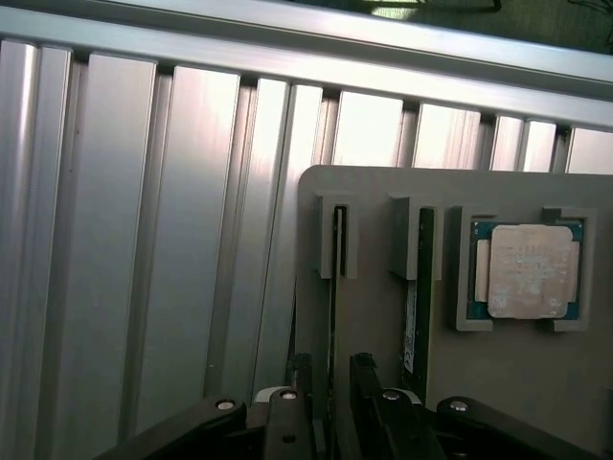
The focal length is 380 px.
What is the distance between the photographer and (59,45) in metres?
0.18

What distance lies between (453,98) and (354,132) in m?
0.05

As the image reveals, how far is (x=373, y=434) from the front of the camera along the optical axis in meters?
0.09

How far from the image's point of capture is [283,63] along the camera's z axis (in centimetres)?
18.1

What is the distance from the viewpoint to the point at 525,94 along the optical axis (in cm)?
18.8

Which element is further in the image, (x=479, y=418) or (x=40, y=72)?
(x=40, y=72)

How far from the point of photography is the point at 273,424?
0.09 metres

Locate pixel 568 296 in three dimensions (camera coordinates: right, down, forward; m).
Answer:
(0.123, 0.029, 0.174)

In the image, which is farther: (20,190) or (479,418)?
(20,190)

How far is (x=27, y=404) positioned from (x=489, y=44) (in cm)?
28.9

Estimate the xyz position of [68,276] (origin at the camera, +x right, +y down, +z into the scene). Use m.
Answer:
(-0.114, 0.020, 0.180)

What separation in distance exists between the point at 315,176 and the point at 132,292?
105mm

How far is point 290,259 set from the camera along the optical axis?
0.18 m

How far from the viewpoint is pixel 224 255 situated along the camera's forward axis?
7.27 inches

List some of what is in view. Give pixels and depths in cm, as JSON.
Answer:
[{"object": "grey holder", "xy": [384, 201], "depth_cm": 17.9}, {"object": "square silver processor chip", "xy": [521, 272], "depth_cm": 17.1}, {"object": "ribbed metal desk", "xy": [144, 241], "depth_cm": 18.2}, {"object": "ram", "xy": [336, 287], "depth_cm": 16.0}]

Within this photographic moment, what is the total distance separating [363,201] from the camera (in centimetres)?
17.9

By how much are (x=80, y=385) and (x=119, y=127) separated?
12.7cm
